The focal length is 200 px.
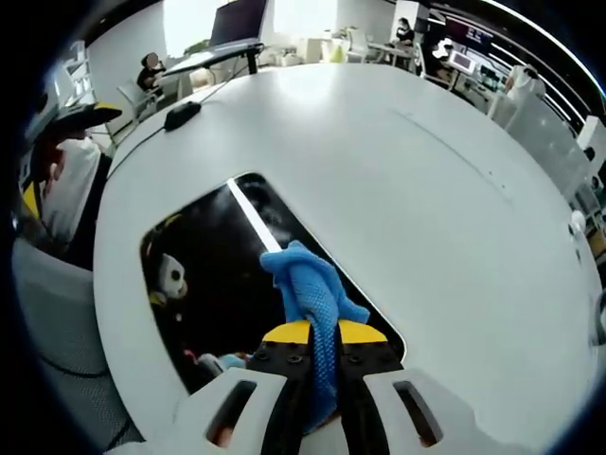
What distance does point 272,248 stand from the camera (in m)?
0.158

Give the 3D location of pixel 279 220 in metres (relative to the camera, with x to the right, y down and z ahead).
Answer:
(-0.031, -0.011, 0.173)

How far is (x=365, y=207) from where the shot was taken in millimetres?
190

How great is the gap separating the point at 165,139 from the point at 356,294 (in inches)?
16.11

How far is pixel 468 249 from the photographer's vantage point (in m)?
0.168

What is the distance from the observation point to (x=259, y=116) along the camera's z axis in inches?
11.46

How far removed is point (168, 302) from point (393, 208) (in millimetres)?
229

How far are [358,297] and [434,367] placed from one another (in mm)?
91

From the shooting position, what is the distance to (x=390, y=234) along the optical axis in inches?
6.87

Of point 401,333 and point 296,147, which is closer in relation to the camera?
point 401,333

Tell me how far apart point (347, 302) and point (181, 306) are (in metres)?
0.130

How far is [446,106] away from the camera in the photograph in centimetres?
42.0

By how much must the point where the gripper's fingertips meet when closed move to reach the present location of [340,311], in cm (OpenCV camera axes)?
(0.4, -0.8, -1.3)

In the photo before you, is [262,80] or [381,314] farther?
[262,80]

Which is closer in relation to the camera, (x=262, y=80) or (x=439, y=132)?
(x=439, y=132)

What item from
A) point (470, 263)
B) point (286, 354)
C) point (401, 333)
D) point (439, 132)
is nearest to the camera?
point (286, 354)

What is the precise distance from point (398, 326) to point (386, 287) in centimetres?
3.3

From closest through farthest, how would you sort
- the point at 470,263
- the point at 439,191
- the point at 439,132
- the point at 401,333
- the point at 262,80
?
the point at 401,333 → the point at 470,263 → the point at 439,191 → the point at 439,132 → the point at 262,80

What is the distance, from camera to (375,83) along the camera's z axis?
0.439 metres

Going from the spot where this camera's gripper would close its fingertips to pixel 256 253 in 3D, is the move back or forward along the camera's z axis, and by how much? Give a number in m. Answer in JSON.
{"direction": "forward", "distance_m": 0.028}

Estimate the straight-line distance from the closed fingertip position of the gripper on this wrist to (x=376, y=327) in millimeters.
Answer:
34

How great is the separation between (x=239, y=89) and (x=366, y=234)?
1.618ft

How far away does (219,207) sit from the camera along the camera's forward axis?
0.591ft

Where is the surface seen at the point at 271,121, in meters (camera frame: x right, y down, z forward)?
(-0.070, -0.176, 0.278)

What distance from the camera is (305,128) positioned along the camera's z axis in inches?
10.48

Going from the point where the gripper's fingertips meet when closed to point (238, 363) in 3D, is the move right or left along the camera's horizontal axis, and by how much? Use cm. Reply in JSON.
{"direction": "left", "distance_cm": 6.5}

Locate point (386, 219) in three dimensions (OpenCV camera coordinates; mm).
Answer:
(69, -13, 183)
